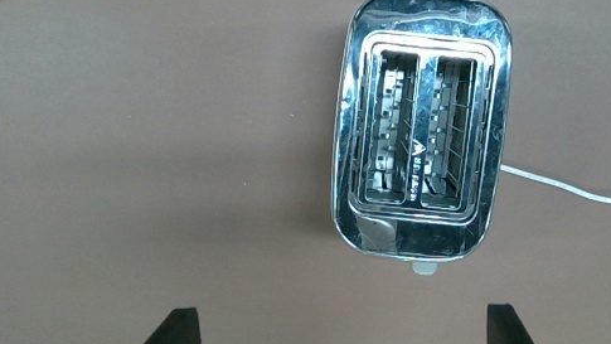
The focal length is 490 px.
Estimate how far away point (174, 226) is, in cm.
64.4
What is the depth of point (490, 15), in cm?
43.8
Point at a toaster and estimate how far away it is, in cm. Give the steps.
Position in the image: (421, 135)
Edges: (337, 118), (504, 137)
Size in the image = √((504 - 337)² + (137 - 118)²) = 168 px
Physical size ≈ 15.6 cm
Depth = focal length · physical size / size in the image = 490 · 15.6 / 168 = 45.5 cm
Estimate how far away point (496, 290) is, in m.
0.65
